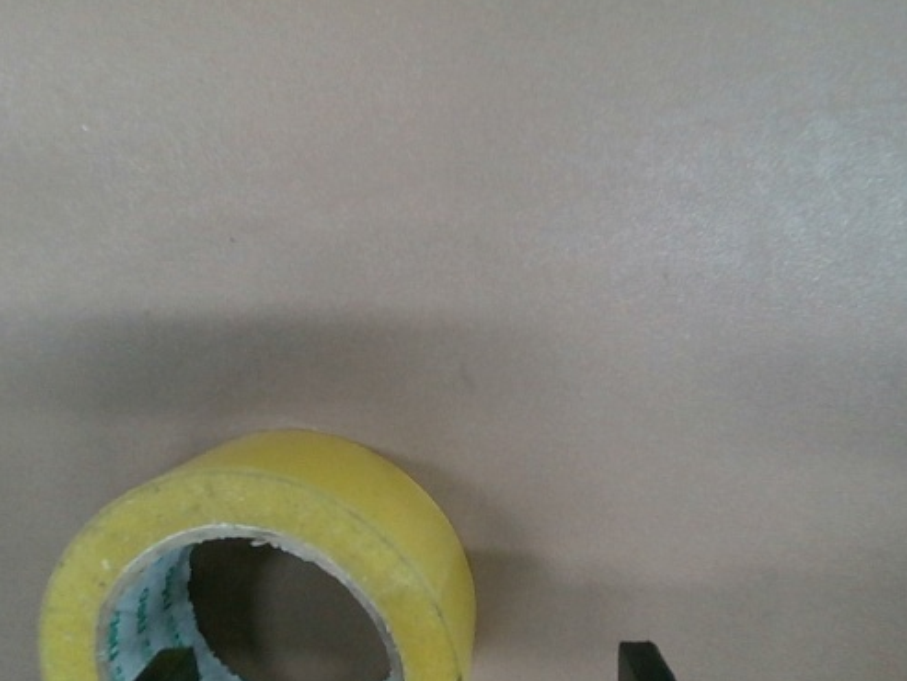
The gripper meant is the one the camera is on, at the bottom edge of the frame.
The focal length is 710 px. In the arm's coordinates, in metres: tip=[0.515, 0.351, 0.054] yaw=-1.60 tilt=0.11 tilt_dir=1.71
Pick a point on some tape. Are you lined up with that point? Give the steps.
Tape: at (398, 562)
Where the gripper would land: (410, 657)
Error right in the image ≈ -0.002 m
Error up in the image ≈ 0.023 m
Image right, in the arm's axes = (cos(yaw), sin(yaw)) = (cos(-1.60), sin(-1.60)) = (-0.029, -1.000)
Image up, in the arm's axes = (-sin(yaw), cos(yaw)) = (1.000, -0.029)
Move = error right * image right + error up * image up = -0.002 * (-0.029, -1.000) + 0.023 * (1.000, -0.029) = (0.023, 0.001) m
Target = tip + move = (0.515, 0.351) + (0.023, 0.001) = (0.538, 0.352) m
Length of the move = sqrt(0.023^2 + 0.001^2) = 0.023 m
Lined up (within 0.02 m)? 0.023 >= 0.02, so no
